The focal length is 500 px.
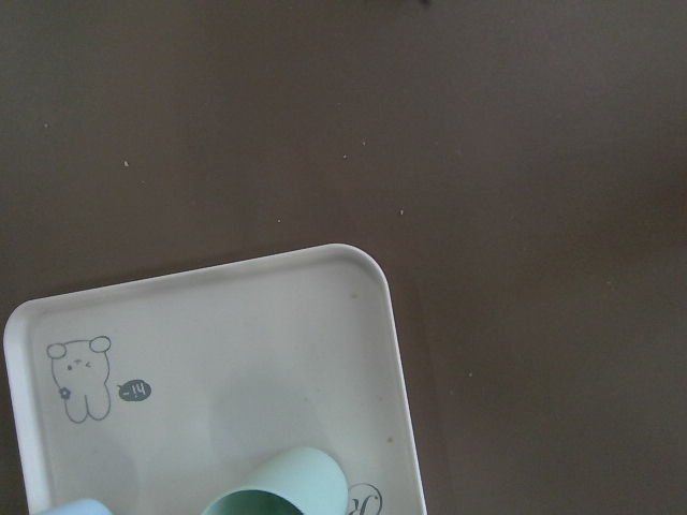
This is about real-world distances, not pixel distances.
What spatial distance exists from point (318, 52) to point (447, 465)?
0.924 ft

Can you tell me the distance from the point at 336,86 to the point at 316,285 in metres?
0.133

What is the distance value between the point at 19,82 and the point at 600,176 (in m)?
0.431

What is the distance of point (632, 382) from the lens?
11.30 inches

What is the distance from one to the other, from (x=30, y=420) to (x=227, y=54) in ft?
1.048

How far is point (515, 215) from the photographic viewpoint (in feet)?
0.990

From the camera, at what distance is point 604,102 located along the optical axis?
28.8cm

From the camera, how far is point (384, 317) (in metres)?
0.321

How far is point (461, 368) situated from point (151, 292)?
0.737 ft

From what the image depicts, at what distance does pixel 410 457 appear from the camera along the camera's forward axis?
318 millimetres

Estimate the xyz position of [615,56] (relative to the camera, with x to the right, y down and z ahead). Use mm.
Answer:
(157, -116, 286)

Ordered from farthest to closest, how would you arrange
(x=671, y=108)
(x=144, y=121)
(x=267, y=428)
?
(x=144, y=121) → (x=267, y=428) → (x=671, y=108)

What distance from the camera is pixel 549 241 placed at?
297mm

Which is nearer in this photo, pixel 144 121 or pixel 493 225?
pixel 493 225

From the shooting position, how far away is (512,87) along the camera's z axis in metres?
0.301

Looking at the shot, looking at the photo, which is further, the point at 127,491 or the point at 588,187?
the point at 127,491

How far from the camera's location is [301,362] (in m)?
0.336

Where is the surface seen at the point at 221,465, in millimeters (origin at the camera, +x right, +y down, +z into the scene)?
(-87, 148, 351)

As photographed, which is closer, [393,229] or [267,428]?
[393,229]

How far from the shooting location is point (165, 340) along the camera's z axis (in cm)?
36.2

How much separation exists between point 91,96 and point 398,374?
0.307m

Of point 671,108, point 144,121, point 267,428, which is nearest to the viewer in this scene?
point 671,108

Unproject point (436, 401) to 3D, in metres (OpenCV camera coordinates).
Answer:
(0.058, 0.093, 0.315)
